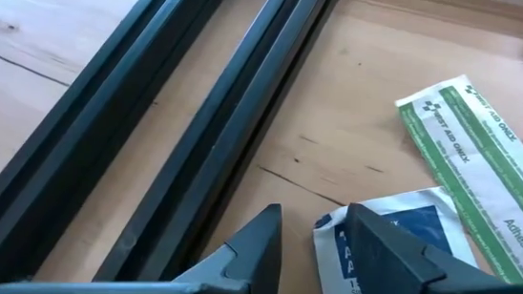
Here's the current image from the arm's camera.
To point right at the green-striped strip wrapper seen at x=494, y=183, I need to shift 0.059 m right and 0.014 m up.
Seen from the camera, the green-striped strip wrapper seen at x=494, y=183 lies at a depth of 0.105 m.
In this image, the square white sachet seen at x=424, y=226 sits on the gripper's right.
